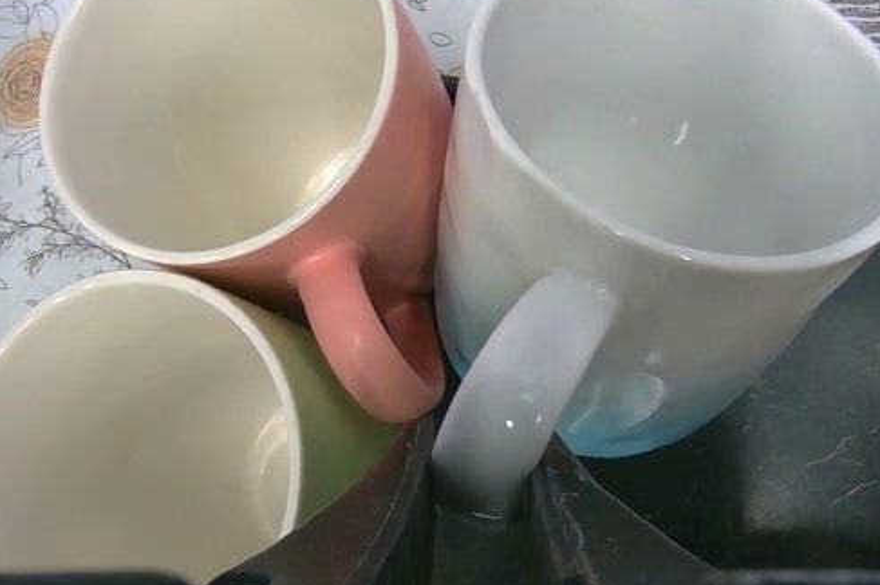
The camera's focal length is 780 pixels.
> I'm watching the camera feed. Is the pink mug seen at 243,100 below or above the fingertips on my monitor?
In the photo, the pink mug seen at 243,100 is above the fingertips.
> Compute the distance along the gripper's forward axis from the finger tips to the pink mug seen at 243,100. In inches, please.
I'd say 3.9 inches.
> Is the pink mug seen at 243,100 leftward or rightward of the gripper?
Left, as far as I can tell.
